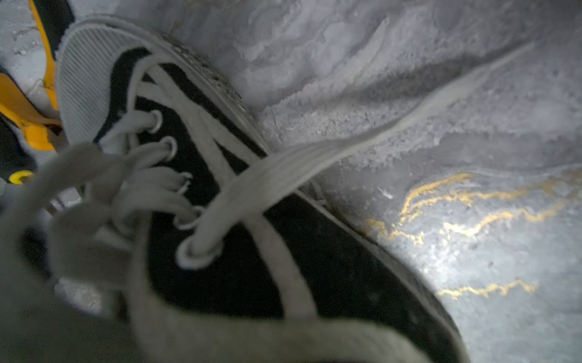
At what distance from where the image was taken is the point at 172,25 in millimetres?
114

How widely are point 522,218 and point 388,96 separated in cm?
7.1

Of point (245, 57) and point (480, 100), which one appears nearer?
point (480, 100)

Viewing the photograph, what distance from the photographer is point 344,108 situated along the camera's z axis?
0.095 meters

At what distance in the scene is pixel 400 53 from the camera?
0.282 ft

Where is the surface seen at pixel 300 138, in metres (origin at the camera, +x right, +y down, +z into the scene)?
(0.007, -0.016, 0.103)

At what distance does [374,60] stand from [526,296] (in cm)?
11.4

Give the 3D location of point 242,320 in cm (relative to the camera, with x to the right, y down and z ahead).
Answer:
(-1.1, 3.5, 5.1)

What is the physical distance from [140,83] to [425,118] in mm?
134

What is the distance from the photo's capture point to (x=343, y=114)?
0.314ft

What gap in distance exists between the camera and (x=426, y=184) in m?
0.090

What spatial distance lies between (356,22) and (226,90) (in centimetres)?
6.8

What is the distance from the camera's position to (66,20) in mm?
131

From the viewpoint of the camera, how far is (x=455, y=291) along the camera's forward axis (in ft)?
0.305

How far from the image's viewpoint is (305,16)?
0.310ft

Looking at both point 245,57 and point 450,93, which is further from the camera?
point 245,57

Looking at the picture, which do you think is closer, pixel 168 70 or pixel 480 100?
pixel 480 100

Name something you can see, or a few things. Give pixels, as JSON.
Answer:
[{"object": "black canvas shoe", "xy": [220, 188]}]
